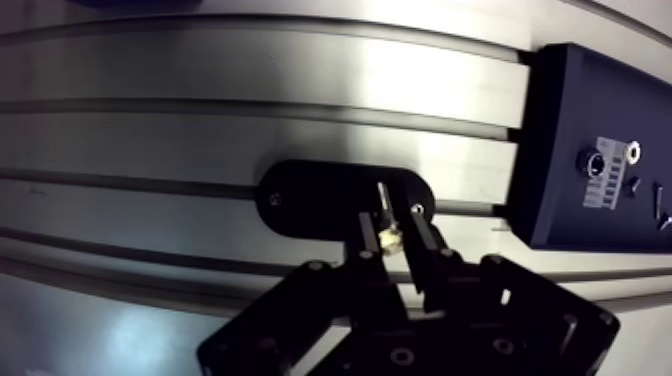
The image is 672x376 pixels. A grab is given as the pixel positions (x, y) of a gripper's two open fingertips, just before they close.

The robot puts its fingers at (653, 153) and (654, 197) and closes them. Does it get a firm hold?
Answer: No

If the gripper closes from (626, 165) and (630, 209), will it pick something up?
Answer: Yes

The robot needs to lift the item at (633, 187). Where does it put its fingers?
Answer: [[607, 192], [651, 179]]

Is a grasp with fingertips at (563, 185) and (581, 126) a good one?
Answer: No

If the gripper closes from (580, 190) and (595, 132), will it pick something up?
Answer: Yes

